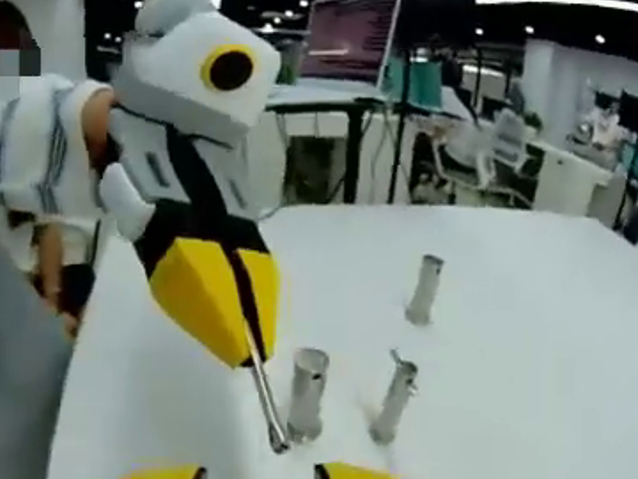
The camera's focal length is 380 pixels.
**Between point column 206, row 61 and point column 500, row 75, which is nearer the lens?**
Comparing point column 500, row 75 with point column 206, row 61, the nearer to the camera is point column 206, row 61.

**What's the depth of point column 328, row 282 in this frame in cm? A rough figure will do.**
The picture puts point column 328, row 282 at a depth of 39 cm.

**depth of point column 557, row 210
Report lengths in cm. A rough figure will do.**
The distance between the lens and point column 557, row 210 is 290 cm.

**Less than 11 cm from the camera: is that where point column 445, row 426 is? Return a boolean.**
False

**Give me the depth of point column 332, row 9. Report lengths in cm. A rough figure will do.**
The camera's distance to point column 332, row 9 comes out to 77 cm.

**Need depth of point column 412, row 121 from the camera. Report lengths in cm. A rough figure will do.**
The camera sees point column 412, row 121 at a depth of 204 cm.

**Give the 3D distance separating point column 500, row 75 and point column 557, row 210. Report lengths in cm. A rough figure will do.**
Point column 500, row 75 and point column 557, row 210 are 307 cm apart.

